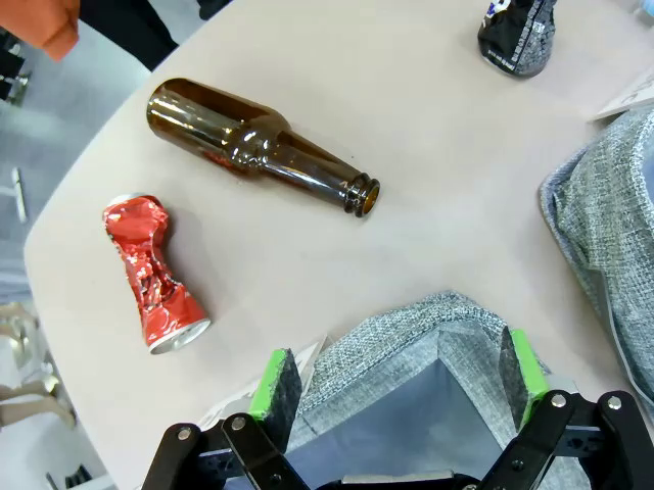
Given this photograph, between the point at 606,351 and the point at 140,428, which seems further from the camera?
the point at 140,428

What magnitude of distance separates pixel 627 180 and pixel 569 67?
155 mm

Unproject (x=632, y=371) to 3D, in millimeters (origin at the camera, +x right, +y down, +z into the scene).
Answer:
(177, 70, 154)

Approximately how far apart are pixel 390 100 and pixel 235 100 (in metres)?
0.111

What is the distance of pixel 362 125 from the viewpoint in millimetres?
256

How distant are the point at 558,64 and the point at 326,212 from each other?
213mm

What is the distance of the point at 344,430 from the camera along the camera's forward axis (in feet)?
0.763

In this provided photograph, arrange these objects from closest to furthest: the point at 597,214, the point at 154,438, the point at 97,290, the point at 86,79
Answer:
1. the point at 597,214
2. the point at 154,438
3. the point at 97,290
4. the point at 86,79

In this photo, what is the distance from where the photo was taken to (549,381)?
93 mm

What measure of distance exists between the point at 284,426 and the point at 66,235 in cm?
36.4

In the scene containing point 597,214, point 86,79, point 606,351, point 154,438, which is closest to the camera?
point 597,214

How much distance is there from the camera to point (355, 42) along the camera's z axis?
0.264 metres

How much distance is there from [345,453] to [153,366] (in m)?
0.178

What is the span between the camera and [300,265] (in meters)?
0.258

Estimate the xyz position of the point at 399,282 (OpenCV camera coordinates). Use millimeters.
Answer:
(47, 21, 238)

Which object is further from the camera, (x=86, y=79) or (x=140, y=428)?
(x=86, y=79)

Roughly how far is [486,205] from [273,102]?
0.180 m

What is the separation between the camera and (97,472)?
4.324 feet

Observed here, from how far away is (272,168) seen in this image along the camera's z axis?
23.1 centimetres

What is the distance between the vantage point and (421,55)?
0.248 m

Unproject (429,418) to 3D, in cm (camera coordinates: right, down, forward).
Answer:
(6.7, 10.9, 21.8)

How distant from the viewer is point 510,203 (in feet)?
0.728

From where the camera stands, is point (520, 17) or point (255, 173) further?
point (255, 173)
